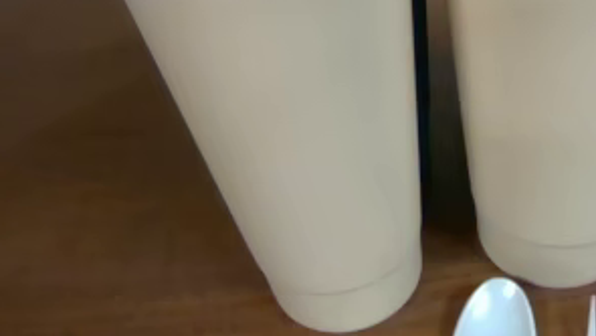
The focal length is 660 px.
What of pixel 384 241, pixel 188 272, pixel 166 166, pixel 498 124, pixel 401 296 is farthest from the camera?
pixel 166 166

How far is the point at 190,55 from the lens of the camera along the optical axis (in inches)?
7.29

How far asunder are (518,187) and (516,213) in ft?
0.052

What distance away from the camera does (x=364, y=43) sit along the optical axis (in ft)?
0.608

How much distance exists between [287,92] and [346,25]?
26mm

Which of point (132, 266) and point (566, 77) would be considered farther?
point (132, 266)

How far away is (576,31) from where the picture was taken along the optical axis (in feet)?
0.590

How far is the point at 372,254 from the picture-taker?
0.816ft

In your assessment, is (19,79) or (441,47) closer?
(441,47)

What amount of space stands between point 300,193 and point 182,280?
0.128 metres

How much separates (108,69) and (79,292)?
205 millimetres

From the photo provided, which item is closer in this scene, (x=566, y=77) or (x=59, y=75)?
(x=566, y=77)

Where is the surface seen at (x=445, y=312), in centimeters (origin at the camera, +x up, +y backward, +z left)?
(-6.2, -27.6, -6.3)

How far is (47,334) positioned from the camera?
0.320 meters

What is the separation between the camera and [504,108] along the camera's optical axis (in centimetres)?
21.6

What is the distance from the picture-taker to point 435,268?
29.4cm

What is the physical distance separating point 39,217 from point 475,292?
0.245 meters

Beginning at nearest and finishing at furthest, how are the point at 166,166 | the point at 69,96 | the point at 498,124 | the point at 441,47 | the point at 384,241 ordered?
1. the point at 498,124
2. the point at 384,241
3. the point at 166,166
4. the point at 441,47
5. the point at 69,96

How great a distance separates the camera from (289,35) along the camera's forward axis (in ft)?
0.573

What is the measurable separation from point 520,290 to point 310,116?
12.7 centimetres

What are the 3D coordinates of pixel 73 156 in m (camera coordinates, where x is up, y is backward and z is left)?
(0.007, -0.422, 0.132)

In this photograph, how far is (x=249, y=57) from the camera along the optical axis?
0.179 m

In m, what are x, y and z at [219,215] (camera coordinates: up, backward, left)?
(-0.024, -0.354, 0.039)
